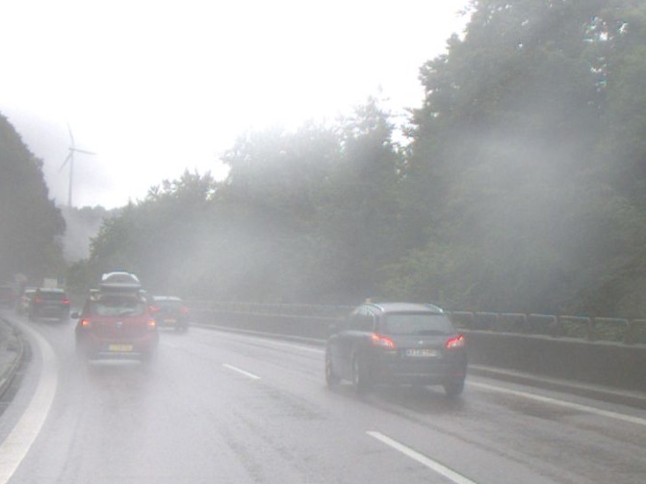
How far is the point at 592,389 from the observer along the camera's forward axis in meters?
25.7

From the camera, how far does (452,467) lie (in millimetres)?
14448

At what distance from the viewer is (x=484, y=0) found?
216 feet

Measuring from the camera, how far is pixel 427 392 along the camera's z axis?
953 inches

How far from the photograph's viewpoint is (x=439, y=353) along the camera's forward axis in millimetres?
24136

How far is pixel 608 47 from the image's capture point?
62.4 meters
